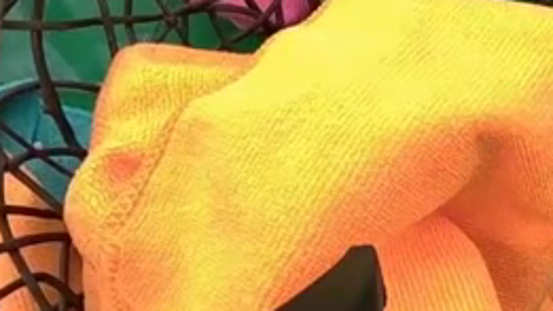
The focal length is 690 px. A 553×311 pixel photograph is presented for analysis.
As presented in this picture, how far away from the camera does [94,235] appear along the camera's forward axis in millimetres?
213

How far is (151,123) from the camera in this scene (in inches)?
8.93

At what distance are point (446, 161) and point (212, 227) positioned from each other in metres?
0.067

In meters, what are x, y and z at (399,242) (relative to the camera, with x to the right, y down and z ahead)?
(0.035, 0.025, 0.196)

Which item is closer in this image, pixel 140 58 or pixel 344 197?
pixel 344 197

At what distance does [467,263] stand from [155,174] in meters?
0.094

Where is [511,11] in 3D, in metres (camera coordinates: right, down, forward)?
(0.077, -0.048, 0.219)

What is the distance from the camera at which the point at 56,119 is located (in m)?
0.287

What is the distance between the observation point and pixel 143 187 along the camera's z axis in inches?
8.33

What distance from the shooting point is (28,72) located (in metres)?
0.373

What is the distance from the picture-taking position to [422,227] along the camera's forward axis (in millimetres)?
198

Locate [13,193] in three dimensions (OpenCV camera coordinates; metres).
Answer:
(-0.089, 0.014, 0.265)

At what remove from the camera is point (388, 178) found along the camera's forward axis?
0.595 feet

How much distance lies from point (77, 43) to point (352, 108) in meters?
0.238

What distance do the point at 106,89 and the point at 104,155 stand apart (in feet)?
0.166

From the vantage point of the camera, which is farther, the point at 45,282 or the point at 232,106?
the point at 45,282

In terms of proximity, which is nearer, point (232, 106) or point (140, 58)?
point (232, 106)

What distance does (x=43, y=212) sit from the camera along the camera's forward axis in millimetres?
265

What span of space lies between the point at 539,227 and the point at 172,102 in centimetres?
12.8

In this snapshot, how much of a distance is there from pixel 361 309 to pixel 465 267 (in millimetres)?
121

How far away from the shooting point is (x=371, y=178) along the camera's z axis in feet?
0.595
